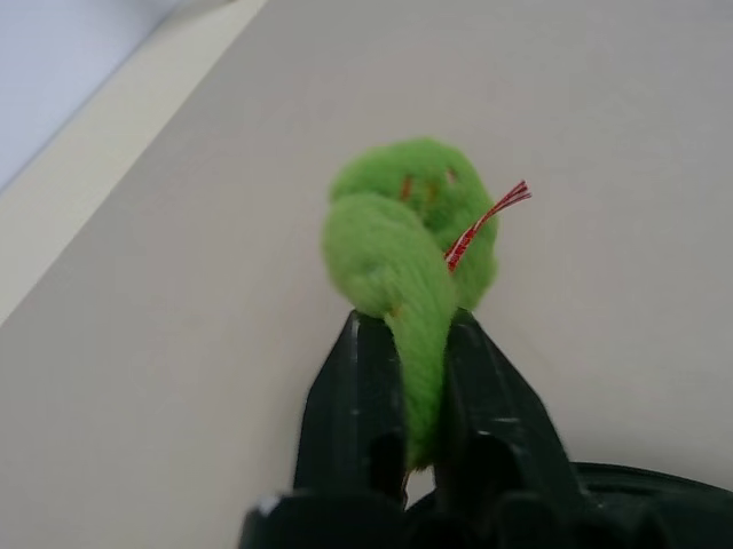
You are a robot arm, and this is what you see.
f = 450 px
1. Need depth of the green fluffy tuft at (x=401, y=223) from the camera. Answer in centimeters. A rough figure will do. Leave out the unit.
8
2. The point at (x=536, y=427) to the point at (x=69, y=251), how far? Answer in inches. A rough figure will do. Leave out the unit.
15
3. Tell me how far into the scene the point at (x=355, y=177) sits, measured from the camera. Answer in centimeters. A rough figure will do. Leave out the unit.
9
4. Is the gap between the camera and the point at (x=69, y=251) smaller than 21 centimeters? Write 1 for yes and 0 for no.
0
